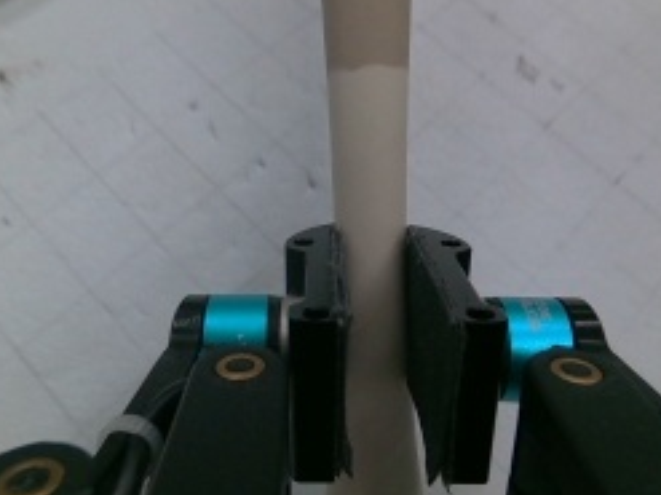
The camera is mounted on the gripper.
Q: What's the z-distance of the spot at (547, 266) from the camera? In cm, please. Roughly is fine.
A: Approximately 15 cm.
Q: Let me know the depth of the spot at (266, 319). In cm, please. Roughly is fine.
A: Close to 8 cm.
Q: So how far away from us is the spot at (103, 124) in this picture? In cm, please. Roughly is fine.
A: Approximately 15 cm.
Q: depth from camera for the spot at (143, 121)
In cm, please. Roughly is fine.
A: The camera is 15 cm from the spot at (143, 121).
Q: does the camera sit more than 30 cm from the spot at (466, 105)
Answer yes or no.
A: no
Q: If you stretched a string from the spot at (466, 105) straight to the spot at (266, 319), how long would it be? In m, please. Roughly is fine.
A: About 0.11 m.
